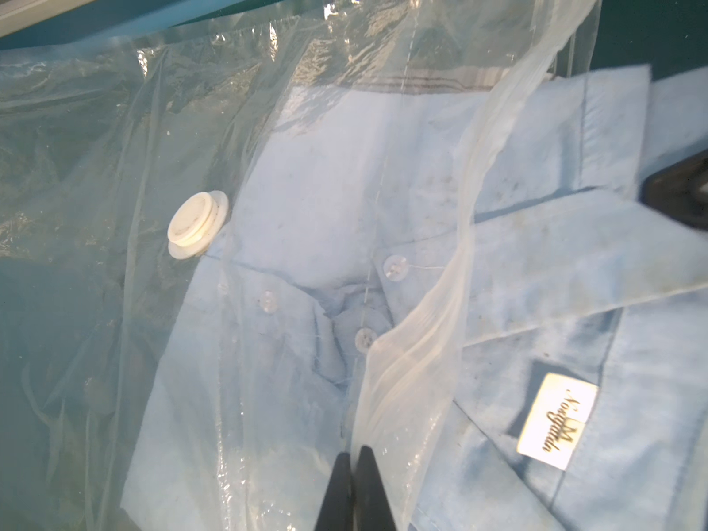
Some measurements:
i need the depth for the shirt seen at (552, 284)
Options: 4.7 inches | 3.2 inches
4.7 inches

Guess how far the vacuum bag seen at (70, 160) is from the lens.
Options: 21.5 inches | 10.7 inches | 43.4 inches | 87.6 inches
10.7 inches

What depth would a depth sensor at the camera report for pixel (77, 494)?
Options: 8.2 inches | 16.1 inches | 4.2 inches
8.2 inches

